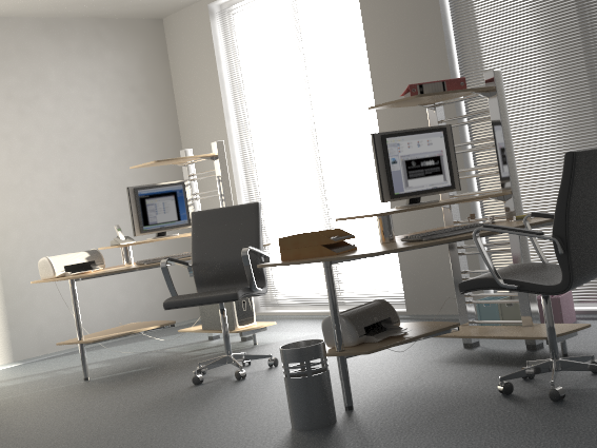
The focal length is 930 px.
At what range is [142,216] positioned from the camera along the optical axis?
714 cm

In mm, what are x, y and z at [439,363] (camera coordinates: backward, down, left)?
(-5212, 775, -788)

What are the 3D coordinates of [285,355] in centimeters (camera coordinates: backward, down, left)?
(-422, 59, 5)

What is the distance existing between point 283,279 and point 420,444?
495cm

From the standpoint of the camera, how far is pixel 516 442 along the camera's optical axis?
3489 mm

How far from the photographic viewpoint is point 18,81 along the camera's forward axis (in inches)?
327

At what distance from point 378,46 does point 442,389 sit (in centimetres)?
321

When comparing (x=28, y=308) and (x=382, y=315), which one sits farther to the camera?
(x=28, y=308)

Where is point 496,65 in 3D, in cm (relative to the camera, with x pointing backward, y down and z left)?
(-619, -106, -133)

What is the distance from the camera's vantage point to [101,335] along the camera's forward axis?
674 centimetres

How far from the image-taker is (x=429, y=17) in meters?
6.52

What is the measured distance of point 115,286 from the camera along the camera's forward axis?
28.6 ft

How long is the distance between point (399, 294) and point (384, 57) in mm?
1867

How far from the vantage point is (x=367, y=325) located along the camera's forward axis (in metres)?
4.59

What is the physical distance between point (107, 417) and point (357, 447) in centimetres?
193

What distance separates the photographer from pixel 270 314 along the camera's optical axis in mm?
8496

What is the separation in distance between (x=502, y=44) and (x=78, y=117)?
4196 mm

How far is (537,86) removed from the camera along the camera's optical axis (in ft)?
19.6

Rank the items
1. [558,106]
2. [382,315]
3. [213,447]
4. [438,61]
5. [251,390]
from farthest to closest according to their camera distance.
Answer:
[438,61] > [558,106] > [251,390] > [382,315] > [213,447]

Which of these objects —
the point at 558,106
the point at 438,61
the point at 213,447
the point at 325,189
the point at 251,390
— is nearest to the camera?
the point at 213,447

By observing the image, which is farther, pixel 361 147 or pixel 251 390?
pixel 361 147

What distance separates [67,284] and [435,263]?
11.4 feet

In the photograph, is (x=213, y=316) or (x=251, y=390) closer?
(x=251, y=390)
